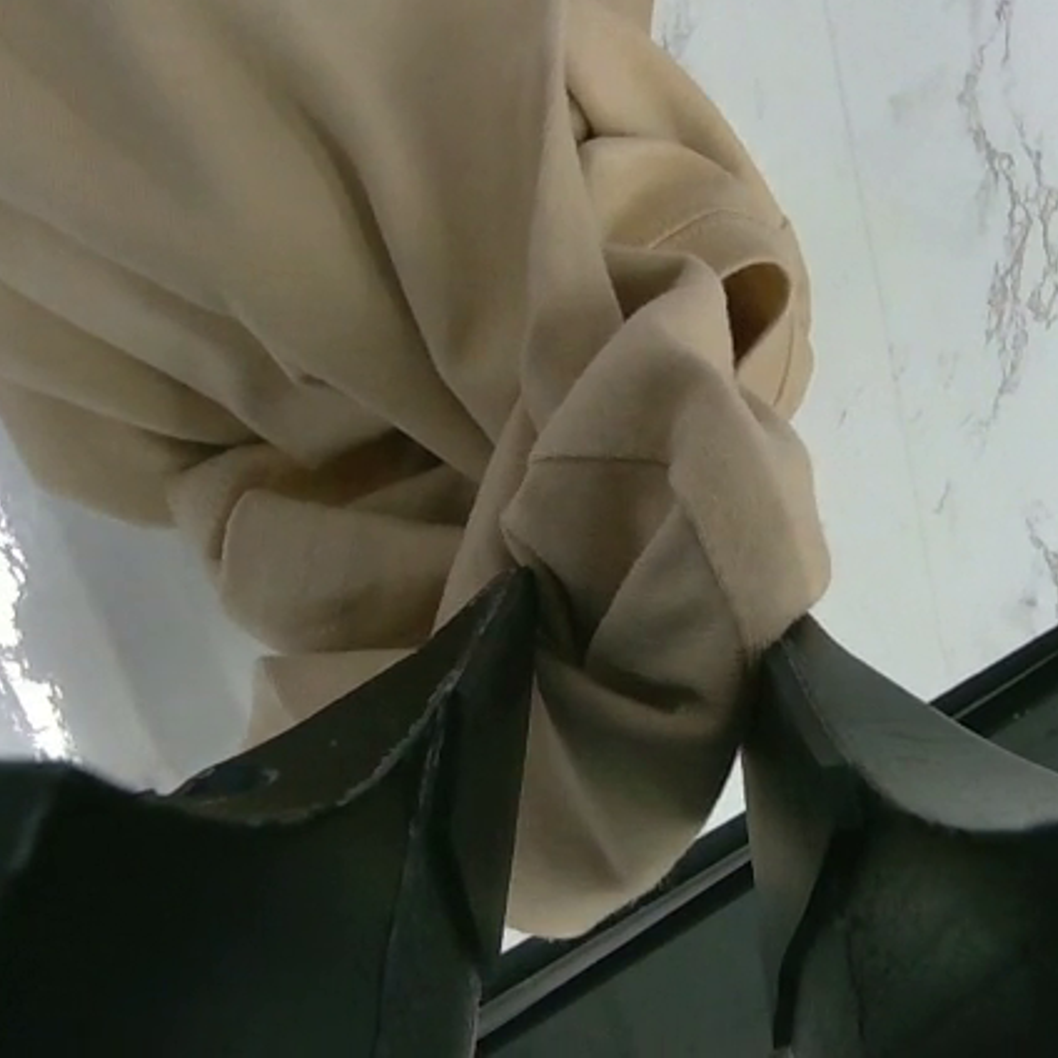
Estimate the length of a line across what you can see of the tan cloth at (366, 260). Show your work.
True size ~ 17.4 cm
Endpoints: (92, 503), (633, 25)
Apparent size = sqrt((633 - 92)**2 + (503 - 25)**2) = 722 px
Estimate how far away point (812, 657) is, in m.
0.105
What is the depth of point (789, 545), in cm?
12.2
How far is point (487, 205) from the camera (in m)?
0.186
